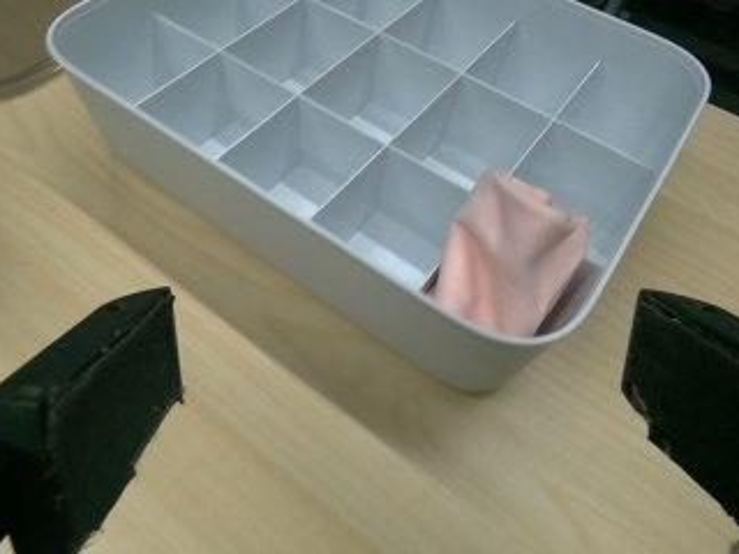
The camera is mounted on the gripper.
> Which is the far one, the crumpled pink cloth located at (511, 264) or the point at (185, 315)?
point at (185, 315)
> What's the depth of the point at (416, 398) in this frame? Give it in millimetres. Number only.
254
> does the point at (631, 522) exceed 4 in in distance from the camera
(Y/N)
Y
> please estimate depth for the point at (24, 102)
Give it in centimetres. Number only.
34.2
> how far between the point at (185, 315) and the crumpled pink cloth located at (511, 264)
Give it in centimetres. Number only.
17.0
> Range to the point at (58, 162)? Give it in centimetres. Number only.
31.6
